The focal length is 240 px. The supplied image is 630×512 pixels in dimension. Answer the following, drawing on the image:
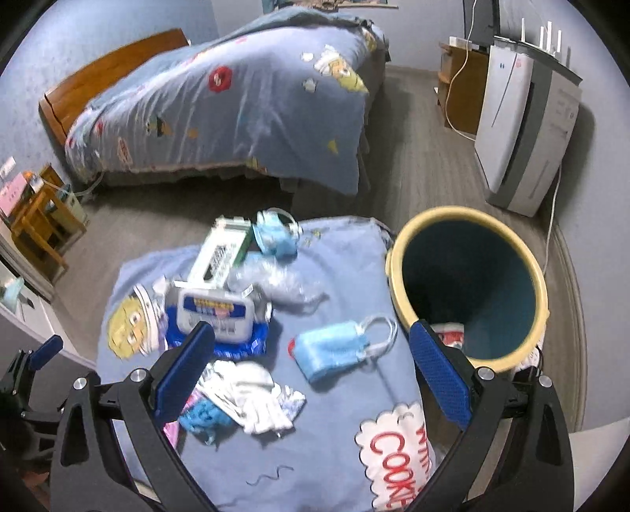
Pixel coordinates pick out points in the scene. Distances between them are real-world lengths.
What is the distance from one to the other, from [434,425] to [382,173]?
2.645 feet

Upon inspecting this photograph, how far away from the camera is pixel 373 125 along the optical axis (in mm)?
1091

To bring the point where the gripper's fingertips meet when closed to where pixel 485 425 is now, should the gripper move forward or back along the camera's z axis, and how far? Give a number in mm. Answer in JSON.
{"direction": "back", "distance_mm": 89}

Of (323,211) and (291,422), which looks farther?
(323,211)

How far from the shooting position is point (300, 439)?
0.701 ft

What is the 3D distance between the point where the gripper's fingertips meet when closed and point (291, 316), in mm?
186

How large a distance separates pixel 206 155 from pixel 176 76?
0.980 feet

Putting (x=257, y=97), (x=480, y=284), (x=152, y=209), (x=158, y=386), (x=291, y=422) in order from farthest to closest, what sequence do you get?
(x=152, y=209), (x=257, y=97), (x=480, y=284), (x=291, y=422), (x=158, y=386)

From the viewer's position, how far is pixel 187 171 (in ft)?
2.45

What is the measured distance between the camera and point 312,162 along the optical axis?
20.05 inches

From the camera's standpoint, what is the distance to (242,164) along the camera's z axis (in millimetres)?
603

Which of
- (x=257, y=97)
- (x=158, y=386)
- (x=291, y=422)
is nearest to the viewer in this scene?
(x=158, y=386)

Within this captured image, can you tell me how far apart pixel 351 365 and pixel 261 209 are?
2.100ft

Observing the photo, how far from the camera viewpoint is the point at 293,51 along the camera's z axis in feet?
1.26

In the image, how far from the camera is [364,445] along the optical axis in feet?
0.64

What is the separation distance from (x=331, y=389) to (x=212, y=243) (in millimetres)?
282

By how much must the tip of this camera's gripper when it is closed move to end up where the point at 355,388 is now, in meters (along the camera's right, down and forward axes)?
(0.049, 0.111, 0.112)

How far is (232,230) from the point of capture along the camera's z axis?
1.259 ft

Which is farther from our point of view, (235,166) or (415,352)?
(235,166)

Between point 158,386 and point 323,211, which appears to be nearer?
point 158,386

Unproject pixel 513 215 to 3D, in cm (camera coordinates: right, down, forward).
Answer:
(74.1, -15.5, 64.8)

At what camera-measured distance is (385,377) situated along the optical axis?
0.785ft

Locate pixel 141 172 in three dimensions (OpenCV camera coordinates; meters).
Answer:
(-0.730, -0.367, 0.802)

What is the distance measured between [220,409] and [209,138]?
2.056ft

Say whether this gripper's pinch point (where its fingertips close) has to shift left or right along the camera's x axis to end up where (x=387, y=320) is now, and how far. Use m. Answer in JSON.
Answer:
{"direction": "right", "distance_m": 0.091}

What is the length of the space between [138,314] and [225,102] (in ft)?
1.68

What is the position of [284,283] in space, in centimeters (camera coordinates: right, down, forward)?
(-3.3, 3.2, 29.9)
